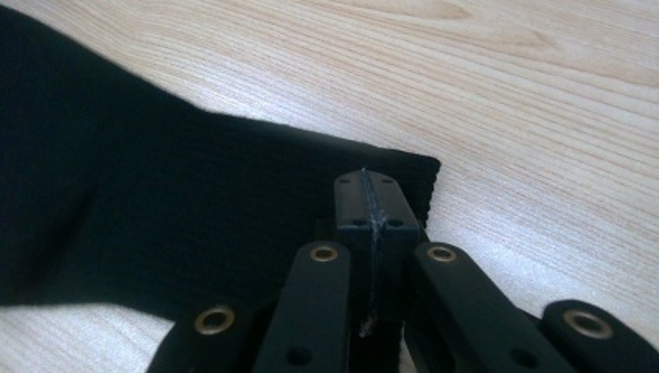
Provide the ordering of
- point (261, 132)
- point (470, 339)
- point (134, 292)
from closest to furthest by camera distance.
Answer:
point (470, 339), point (134, 292), point (261, 132)

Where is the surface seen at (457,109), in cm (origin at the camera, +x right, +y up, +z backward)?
(5.0, 3.0, -13.2)

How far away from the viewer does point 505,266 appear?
0.359 ft

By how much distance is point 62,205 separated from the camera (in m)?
0.12

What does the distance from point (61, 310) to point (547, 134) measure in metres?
0.18

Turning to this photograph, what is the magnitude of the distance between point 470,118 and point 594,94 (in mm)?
52

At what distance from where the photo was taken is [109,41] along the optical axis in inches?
5.94

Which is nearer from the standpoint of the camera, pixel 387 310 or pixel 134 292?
pixel 387 310

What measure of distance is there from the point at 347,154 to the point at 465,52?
79 millimetres

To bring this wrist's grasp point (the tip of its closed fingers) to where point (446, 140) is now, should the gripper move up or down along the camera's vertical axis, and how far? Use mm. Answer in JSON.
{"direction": "up", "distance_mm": 24}

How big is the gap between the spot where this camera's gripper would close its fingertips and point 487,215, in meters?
0.05

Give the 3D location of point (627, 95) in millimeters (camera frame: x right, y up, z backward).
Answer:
(118, 36, -133)

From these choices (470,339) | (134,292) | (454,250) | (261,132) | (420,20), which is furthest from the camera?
(420,20)

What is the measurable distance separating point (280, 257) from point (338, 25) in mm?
109

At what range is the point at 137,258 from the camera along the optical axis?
97mm

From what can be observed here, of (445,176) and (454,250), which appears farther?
(445,176)

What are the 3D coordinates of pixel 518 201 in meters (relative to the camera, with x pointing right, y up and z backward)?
(0.066, -0.005, -0.118)

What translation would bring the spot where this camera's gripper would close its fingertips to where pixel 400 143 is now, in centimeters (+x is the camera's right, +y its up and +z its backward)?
(1.8, 2.2, -1.5)

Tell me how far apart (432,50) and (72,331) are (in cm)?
16.7

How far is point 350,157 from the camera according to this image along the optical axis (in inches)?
4.15

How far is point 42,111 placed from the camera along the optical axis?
5.26 inches

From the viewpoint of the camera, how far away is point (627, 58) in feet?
0.46

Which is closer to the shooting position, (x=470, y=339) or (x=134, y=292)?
(x=470, y=339)

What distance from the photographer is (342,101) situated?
0.14m

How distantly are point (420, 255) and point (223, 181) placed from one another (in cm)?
6.4

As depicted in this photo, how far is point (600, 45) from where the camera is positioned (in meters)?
0.14

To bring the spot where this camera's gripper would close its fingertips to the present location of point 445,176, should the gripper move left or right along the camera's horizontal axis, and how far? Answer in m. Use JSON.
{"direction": "right", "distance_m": 0.033}
